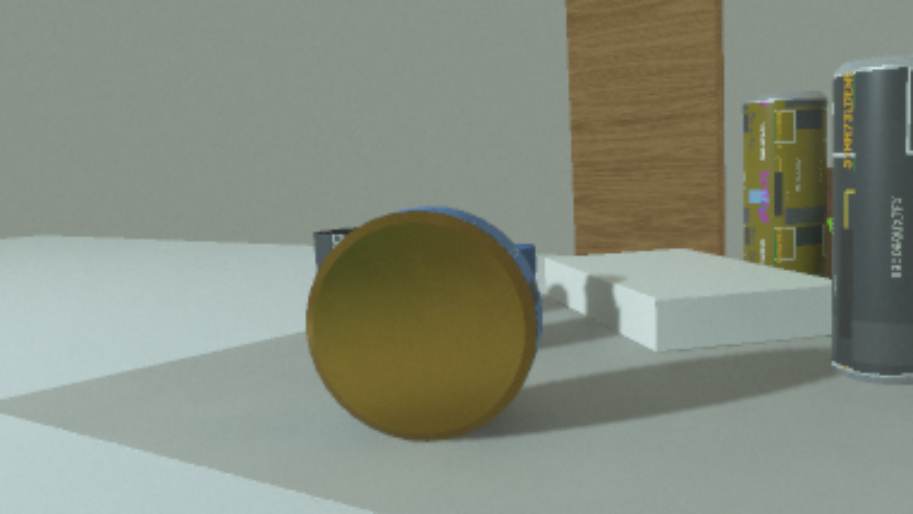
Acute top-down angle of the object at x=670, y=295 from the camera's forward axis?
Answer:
9 deg
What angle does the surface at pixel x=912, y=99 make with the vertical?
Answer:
0 deg
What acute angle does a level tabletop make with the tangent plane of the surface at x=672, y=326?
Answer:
90 deg
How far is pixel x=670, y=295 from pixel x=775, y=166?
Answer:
6.4 in
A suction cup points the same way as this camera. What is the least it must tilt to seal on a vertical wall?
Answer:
6 deg
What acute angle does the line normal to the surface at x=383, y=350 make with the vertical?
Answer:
90 deg
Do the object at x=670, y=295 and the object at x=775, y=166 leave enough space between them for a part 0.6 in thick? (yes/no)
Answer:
no
